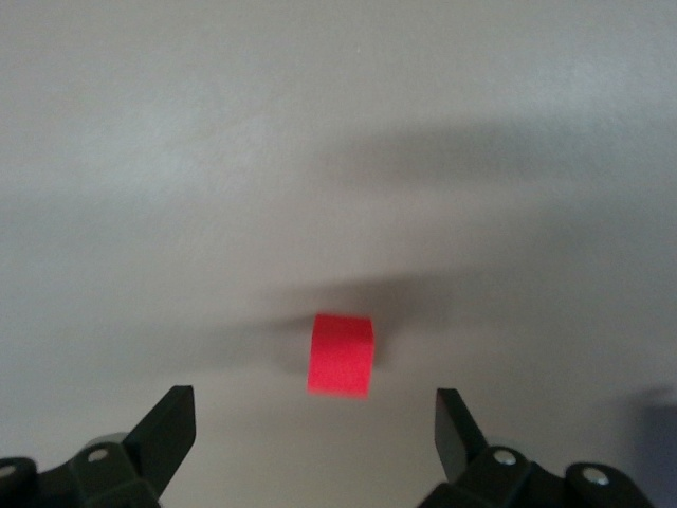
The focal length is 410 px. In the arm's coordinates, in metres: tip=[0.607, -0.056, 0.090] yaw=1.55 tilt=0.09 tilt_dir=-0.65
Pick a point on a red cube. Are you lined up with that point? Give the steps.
Red cube: pixel (342, 348)
Spot straight below the gripper: (326, 363)
Error right in the picture ≈ 0.009 m
Error up in the picture ≈ 0.007 m
Picture right, in the arm's axes = (cos(yaw), sin(yaw)) = (cos(1.55), sin(1.55)) = (0.021, 1.000)
Picture up, in the arm's axes = (-sin(yaw), cos(yaw)) = (-1.000, 0.021)
Move = error right × picture right + error up × picture up = 0.009 × (0.021, 1.000) + 0.007 × (-1.000, 0.021) = (-0.007, 0.009) m
New position = tip + move = (0.607, -0.056) + (-0.007, 0.009) = (0.600, -0.047) m
Length of the move = √((-0.007)² + 0.009²) = 0.011 m
Lined up (within 0.02 m)? 0.011 < 0.02, so yes
